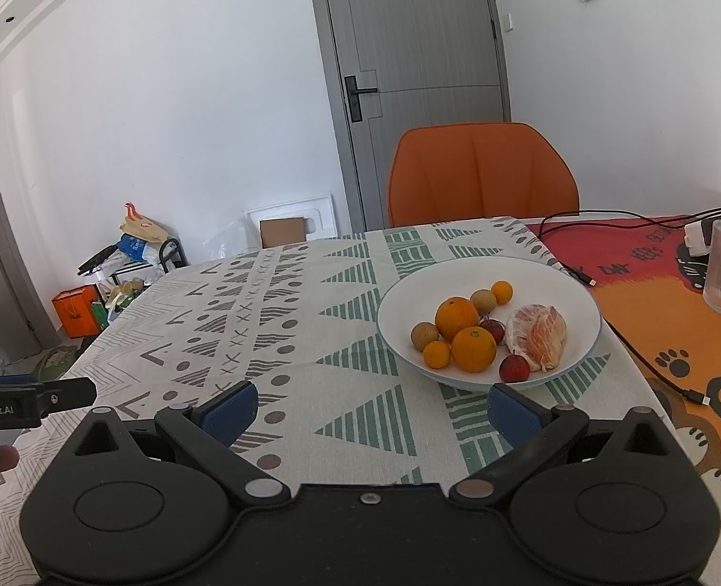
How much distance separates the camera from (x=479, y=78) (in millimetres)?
1472

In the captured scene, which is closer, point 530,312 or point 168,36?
point 530,312

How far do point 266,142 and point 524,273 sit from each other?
1621 millimetres

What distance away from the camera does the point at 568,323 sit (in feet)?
0.952

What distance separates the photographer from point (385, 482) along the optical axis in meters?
0.214

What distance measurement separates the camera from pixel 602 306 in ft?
1.107

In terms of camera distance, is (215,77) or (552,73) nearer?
(552,73)

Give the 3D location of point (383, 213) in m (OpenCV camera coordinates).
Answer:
(0.115, -0.407, 1.810)

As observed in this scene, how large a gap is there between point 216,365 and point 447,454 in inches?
10.08

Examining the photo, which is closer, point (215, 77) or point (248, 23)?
point (248, 23)

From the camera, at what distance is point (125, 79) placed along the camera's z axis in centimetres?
141.9

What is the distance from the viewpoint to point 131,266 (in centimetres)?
177.3

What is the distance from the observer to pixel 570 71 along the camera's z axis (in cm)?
90.9

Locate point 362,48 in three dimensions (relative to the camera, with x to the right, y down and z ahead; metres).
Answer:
(0.001, -1.160, 1.424)

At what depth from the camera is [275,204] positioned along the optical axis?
180.0cm

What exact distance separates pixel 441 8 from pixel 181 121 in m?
1.437

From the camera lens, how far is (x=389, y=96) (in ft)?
5.041

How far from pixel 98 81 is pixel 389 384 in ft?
7.618

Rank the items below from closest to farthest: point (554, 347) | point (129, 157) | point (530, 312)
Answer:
point (554, 347)
point (530, 312)
point (129, 157)

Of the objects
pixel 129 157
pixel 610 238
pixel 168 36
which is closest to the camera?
pixel 610 238

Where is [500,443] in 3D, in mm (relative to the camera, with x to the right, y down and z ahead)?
(97, 105, 223)

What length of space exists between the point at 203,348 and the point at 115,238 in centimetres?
204.5

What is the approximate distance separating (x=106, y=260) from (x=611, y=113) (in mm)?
2460
